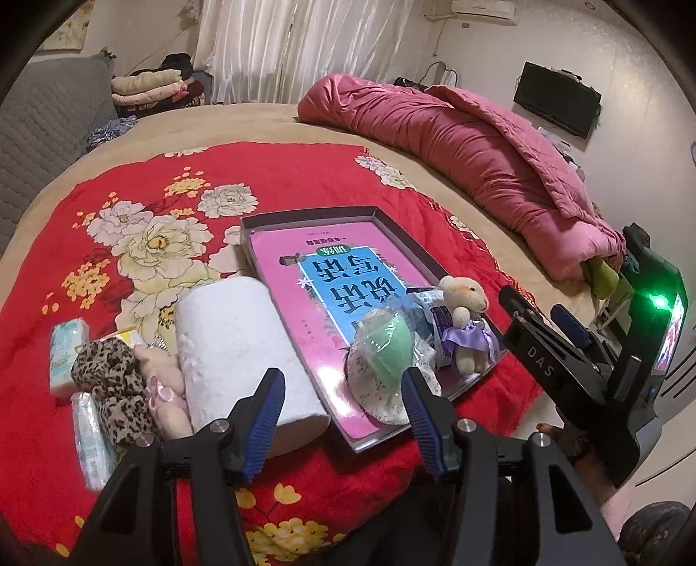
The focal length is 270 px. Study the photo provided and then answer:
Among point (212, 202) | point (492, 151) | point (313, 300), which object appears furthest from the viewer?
point (492, 151)

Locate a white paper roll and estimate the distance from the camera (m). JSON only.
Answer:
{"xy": [237, 344], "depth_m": 0.159}

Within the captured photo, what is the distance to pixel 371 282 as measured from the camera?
0.33m

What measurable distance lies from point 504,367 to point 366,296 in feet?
0.64

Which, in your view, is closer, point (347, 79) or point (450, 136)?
point (450, 136)

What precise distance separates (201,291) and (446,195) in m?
0.68

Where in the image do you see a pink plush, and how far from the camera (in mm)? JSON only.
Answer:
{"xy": [163, 392], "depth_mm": 138}

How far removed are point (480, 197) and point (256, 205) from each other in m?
0.59

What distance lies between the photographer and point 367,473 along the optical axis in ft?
0.60

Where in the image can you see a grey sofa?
(39,131)

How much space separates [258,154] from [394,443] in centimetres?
64.7

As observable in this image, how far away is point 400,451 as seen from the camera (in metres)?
0.20

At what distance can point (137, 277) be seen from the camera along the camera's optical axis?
0.26m

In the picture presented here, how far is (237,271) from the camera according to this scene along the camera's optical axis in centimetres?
29.7

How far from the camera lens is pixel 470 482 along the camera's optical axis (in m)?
0.05

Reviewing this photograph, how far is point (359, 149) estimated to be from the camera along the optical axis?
0.71m

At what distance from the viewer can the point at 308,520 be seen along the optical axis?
0.514 feet

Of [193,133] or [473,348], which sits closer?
[473,348]

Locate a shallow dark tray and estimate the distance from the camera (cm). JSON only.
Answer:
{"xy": [305, 214], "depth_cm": 36.8}

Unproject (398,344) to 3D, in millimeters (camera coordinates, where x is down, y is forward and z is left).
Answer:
(32, 206, -42)

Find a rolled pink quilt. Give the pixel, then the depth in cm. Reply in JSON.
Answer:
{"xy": [470, 153], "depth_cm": 62.2}

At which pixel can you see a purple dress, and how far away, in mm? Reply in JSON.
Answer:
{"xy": [468, 339], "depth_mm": 225}

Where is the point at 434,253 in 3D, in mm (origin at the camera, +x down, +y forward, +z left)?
(-80, 399, -141)
